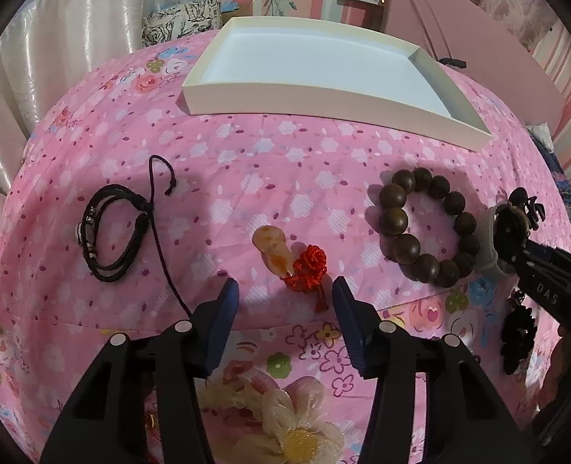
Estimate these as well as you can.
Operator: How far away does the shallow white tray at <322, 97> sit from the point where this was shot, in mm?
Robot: 165
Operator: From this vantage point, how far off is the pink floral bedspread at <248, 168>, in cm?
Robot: 15.9
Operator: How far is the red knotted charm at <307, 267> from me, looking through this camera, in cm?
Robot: 12.5
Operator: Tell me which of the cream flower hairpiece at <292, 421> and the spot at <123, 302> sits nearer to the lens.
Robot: cream flower hairpiece at <292, 421>
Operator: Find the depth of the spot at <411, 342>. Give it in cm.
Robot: 6.5
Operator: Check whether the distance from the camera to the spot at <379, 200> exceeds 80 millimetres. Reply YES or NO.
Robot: YES
